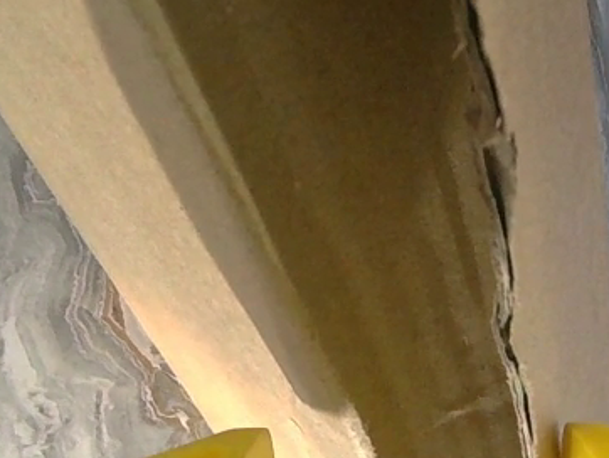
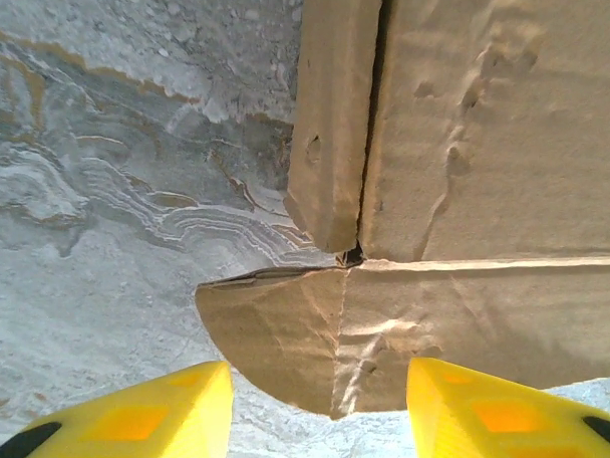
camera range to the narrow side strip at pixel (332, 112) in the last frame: 4.0 in
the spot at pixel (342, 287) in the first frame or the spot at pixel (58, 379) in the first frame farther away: The spot at pixel (58, 379) in the first frame
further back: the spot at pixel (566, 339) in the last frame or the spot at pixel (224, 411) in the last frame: The spot at pixel (566, 339) in the last frame
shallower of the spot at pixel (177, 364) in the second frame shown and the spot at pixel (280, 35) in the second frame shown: The spot at pixel (280, 35) in the second frame shown
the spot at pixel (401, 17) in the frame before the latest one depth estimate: 2.7 in
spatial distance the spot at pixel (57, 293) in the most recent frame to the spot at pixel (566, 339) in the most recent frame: 7.2 in
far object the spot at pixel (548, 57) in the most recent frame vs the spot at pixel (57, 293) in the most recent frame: The spot at pixel (57, 293) in the most recent frame
